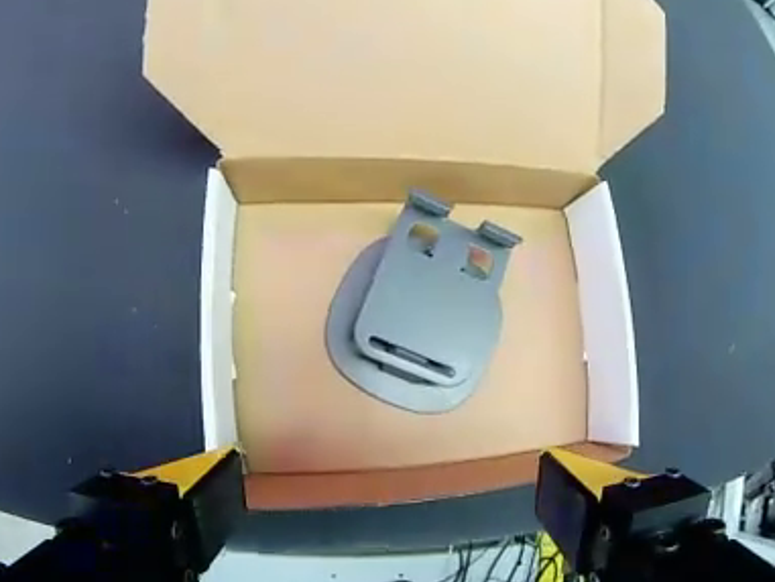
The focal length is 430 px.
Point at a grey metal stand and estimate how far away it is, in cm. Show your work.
Location: (420, 322)
Endpoints: (380, 401), (458, 222)
Size in pixels = sqrt((458 - 380)^2 + (401 - 222)^2) = 195 px
Real size: about 9.3 cm
Depth = focal length * real size / size in pixels = 430 * 9.3 / 195 = 20.5 cm
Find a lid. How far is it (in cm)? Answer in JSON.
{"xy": [399, 27], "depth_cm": 16.2}
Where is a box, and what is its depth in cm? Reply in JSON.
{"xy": [283, 357], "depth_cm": 19.9}
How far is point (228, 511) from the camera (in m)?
0.095
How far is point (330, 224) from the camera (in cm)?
21.3
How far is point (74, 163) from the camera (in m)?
0.199
